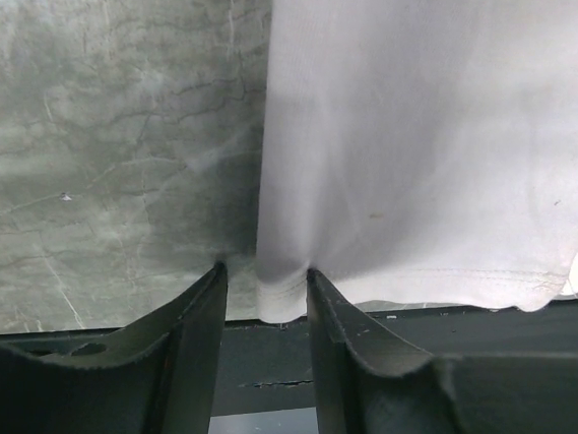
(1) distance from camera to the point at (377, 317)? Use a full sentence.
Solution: Seen from the camera, the point at (377, 317) lies at a depth of 0.188 m.
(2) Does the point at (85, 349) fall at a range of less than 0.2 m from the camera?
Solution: Yep
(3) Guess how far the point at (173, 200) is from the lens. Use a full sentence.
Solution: Measured from the camera, the point at (173, 200) is 0.117 m away.
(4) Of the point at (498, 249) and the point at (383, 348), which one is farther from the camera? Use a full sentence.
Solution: Between the point at (383, 348) and the point at (498, 249), the one lying at greater depth is the point at (498, 249).
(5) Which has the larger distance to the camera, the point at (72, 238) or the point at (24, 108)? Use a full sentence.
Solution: Of the point at (72, 238) and the point at (24, 108), the camera is farther from the point at (72, 238).
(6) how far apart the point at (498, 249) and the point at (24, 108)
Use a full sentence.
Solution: The Euclidean distance from the point at (498, 249) to the point at (24, 108) measures 0.149 m.
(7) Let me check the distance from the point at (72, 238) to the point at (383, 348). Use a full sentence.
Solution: The segment joining the point at (72, 238) and the point at (383, 348) has a length of 0.102 m.
